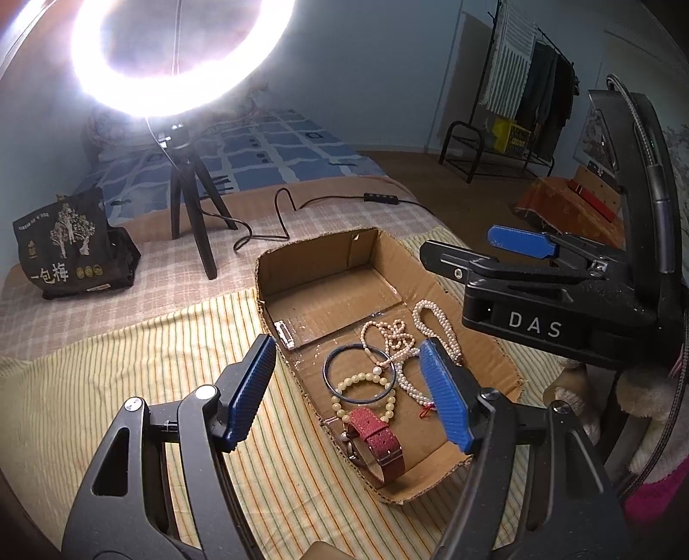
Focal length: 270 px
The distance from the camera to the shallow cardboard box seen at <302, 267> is 30.7 centimetres.
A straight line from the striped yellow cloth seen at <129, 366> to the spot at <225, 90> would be 32.6 centimetres long.
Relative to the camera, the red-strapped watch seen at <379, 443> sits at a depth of 15.1 centimetres.
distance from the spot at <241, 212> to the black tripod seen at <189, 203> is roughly 15.4 centimetres
